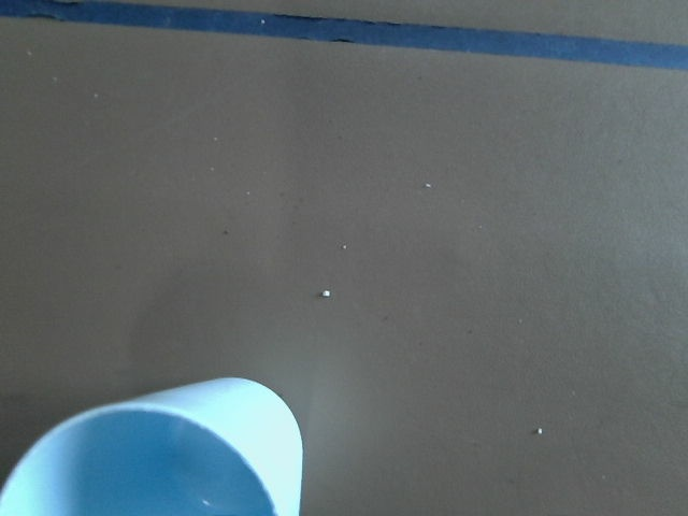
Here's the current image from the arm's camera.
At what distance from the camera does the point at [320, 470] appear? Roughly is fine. 203 millimetres
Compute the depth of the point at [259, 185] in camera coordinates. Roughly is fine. 209 millimetres
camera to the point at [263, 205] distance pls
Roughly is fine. 208 millimetres
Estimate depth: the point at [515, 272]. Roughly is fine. 201 millimetres
